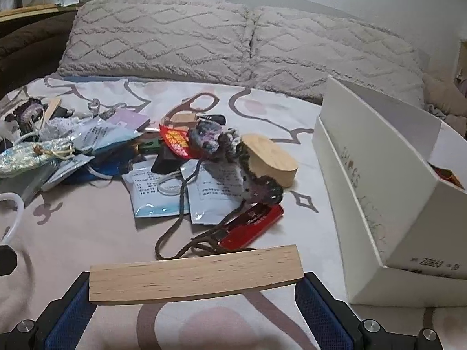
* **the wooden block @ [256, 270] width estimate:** 0.7 in.
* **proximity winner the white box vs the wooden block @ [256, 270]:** The wooden block.
